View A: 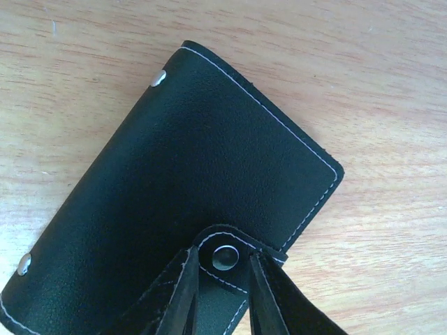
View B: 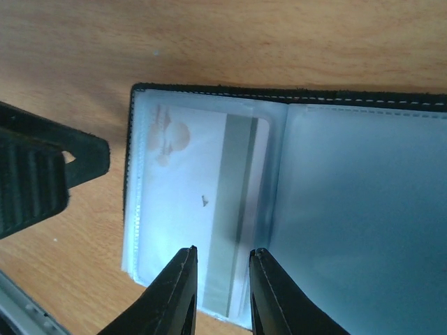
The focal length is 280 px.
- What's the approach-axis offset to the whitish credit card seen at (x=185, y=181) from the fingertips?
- 1.3 inches
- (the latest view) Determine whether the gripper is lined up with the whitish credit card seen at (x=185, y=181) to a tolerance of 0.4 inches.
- no
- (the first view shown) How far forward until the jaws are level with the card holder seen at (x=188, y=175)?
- 0.3 inches
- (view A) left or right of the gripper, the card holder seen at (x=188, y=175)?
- left
